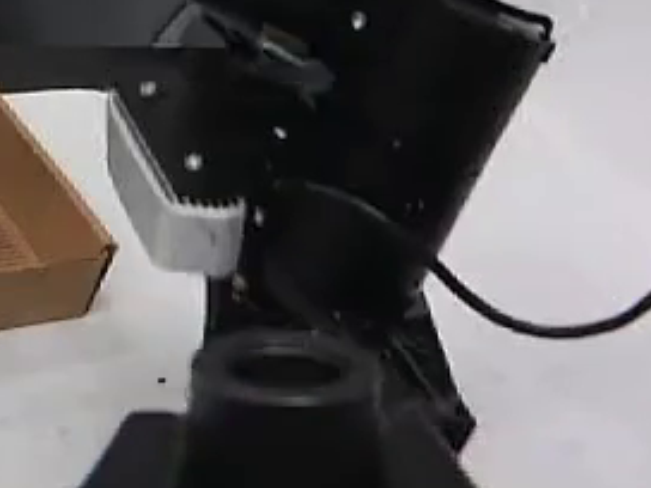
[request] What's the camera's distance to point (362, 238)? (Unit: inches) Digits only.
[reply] 13.8
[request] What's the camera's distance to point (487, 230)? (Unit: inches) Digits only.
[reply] 30.3
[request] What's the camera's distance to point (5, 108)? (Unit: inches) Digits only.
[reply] 23.1
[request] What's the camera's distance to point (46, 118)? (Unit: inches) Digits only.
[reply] 26.6
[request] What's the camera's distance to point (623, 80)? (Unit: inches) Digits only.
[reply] 35.9
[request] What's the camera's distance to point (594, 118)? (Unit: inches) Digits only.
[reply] 36.7
